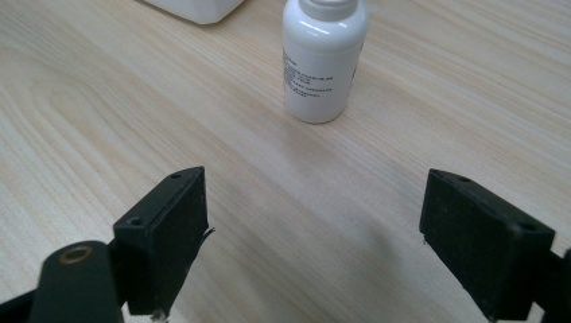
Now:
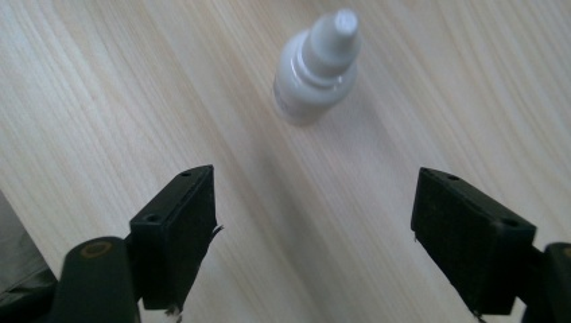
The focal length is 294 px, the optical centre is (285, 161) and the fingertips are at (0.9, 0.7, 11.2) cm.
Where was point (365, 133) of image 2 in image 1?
[400, 107]
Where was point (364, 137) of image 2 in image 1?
[401, 111]
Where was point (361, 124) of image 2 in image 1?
[390, 102]
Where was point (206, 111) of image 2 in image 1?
[222, 141]
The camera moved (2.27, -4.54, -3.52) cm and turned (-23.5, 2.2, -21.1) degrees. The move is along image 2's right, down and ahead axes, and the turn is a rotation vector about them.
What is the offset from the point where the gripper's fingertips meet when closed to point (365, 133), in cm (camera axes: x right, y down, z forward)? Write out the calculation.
Match in image 1: (400, 107)
Lens distortion: small
Without the rotation = (400, 107) rotated by (23.5, -2.2, 21.1) degrees = (440, 23)
Parallax in y = 23 − 133 = -110 px
Pixels from centre = 23 − 161 = -138 px
Depth = (focal length × move down − pixels from centre × move ahead) / parallax = (294 × (-4.54) − (-138) × (-3.52)) / (-110) = (-1334.76 − 485.76) / (-110) = -1820.52 / (-110) = 16.6 cm
Right of the camera = (x − centre x) × depth / focal length = (365 − 285) × 16.6 / 294 = 4.5 cm
Down from the camera = (y − centre y) × depth / focal length = (133 − 161) × 16.6 / 294 = -1.6 cm
From the fingertips = (right, down, depth) − fingertips = (4.5, -1.6, 16.6) − (0.9, 0.7, 11.2) = (3.6, -2.3, 5.4) cm
Between the fingers? no
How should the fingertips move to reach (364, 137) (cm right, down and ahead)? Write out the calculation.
Match in image 1: (401, 111)
Lens distortion: small
Without the rotation = (401, 111) rotated by (23.5, -2.2, 21.1) degrees = (438, 28)
Parallax in y = 28 − 137 = -109 px
Pixels from centre = 28 − 161 = -133 px
Depth = (focal length × move down − pixels from centre × move ahead) / parallax = (294 × (-4.54) − (-133) × (-3.52)) / (-109) = (-1334.76 − 468.16) / (-109) = -1802.92 / (-109) = 16.5 cm
Right of the camera = (x − centre x) × depth / focal length = (364 − 285) × 16.5 / 294 = 4.4 cm
Down from the camera = (y − centre y) × depth / focal length = (137 − 161) × 16.5 / 294 = -1.3 cm
From the fingertips = (right, down, depth) − fingertips = (4.4, -1.3, 16.5) − (0.9, 0.7, 11.2) = (3.5, -2.0, 5.3) cm
Between the fingers? no
